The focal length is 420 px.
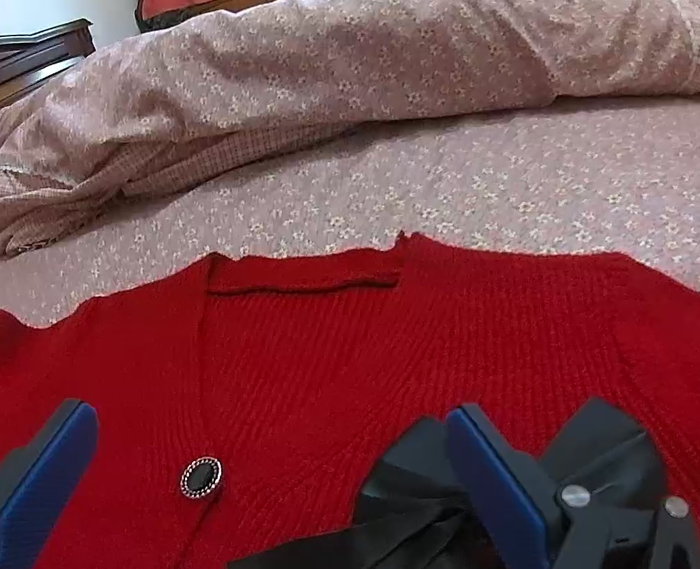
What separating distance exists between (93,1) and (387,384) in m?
2.394

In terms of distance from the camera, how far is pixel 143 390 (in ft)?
0.683

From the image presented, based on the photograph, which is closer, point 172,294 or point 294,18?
point 172,294

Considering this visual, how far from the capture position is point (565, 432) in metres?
0.132

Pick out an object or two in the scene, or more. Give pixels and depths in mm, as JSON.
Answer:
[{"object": "floral bed sheet", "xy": [558, 186], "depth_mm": 278}, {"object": "black bow", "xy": [395, 562], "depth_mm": 113}, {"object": "rolled pink duvet", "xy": [353, 56], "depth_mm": 357}, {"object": "small red knit cardigan", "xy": [423, 336], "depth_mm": 200}]

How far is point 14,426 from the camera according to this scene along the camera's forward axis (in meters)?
0.194

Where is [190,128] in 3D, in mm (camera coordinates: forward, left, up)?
(377, 154, 158)

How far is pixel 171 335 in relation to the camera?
0.242m

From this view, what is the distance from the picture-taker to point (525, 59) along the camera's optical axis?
347 mm

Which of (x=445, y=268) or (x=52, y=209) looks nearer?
(x=445, y=268)

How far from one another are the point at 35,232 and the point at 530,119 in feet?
2.068

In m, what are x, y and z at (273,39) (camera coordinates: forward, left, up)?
(0.352, 0.064, 0.238)

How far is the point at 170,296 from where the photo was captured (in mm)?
273

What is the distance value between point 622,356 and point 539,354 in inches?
1.56

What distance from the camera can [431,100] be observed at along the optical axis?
38.2cm

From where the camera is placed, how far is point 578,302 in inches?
7.22

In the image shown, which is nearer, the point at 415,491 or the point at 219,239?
the point at 415,491

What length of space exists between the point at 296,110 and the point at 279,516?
13.67 inches
